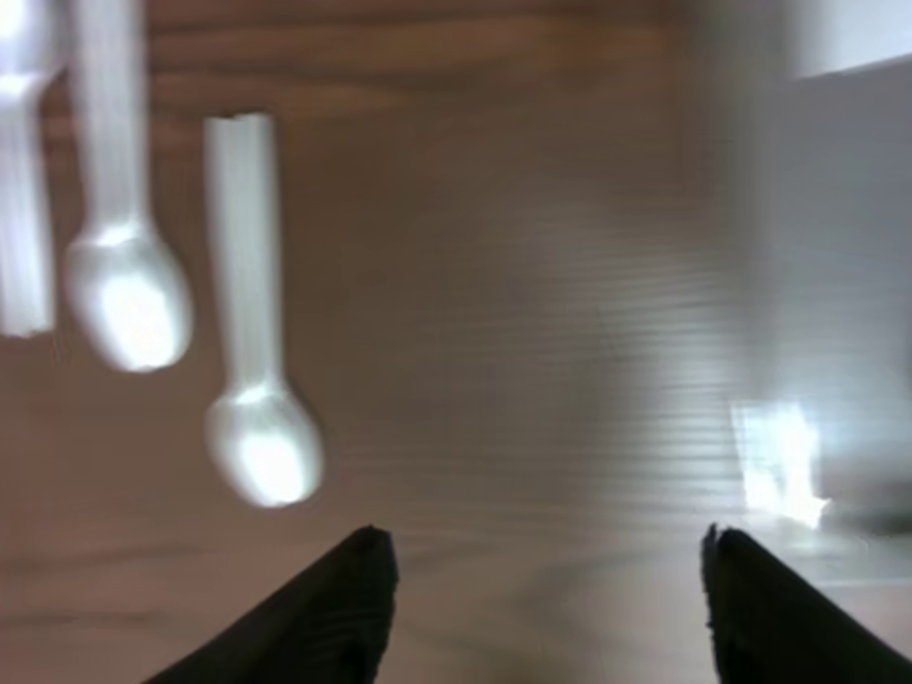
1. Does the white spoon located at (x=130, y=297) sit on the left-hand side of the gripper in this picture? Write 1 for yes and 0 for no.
1
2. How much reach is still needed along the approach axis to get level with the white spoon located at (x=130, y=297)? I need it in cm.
It's 15.1 cm.
